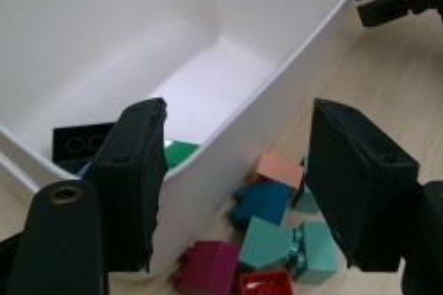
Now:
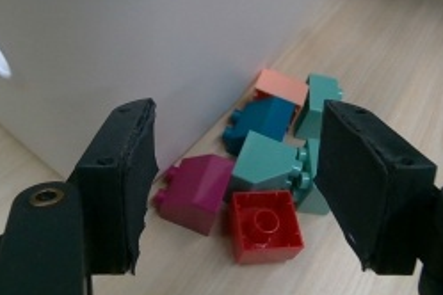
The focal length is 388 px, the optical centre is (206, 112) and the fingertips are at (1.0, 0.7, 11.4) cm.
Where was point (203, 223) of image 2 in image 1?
out of view
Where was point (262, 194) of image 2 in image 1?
[264, 275]
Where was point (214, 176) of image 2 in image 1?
[224, 257]
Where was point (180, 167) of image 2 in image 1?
[194, 248]
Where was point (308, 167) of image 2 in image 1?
[303, 248]
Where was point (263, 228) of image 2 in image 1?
out of view
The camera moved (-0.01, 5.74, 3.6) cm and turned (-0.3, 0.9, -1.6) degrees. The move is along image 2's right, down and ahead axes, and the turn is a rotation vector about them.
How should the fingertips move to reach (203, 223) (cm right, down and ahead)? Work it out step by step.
Match in image 1: out of view, so can't triangulate
Depth ≈ 19.9 cm
Right of the camera = (x - centre x) × depth / focal length = (203 - 206) × 19.9 / 388 = -0.2 cm
Down from the camera = (y - centre y) × depth / focal length = (223 - 112) × 19.9 / 388 = 5.7 cm
From the fingertips = (right, down, depth) - fingertips = (-0.2, 5.7, 19.9) - (1.0, 0.7, 11.4) = (-1.2, 5.0, 8.5) cm
Is that point where the fingertips would close? no
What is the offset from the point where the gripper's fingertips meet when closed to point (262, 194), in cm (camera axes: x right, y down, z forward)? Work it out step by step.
Match in image 1: (264, 275)
Lens distortion: small
Without the rotation = (264, 275) rotated by (0.3, -0.9, 1.6) degrees = (253, 274)
Shift in y = 274 - 194 = 80 px
Pixels from centre = 274 - 112 = 162 px
Depth = (focal length × move down - pixels from centre × move ahead) / shift = (388 × 5.74 - 162 × 3.6) / 80 = (2227.12 - 583.2) / 80 = 1643.92 / 80 = 20.5 cm
Right of the camera = (x - centre x) × depth / focal length = (262 - 206) × 20.5 / 388 = 3.0 cm
Down from the camera = (y - centre y) × depth / focal length = (194 - 112) × 20.5 / 388 = 4.3 cm
From the fingertips = (right, down, depth) - fingertips = (3.0, 4.3, 20.5) - (1.0, 0.7, 11.4) = (2.0, 3.6, 9.1) cm
Is that point where the fingertips would close? no
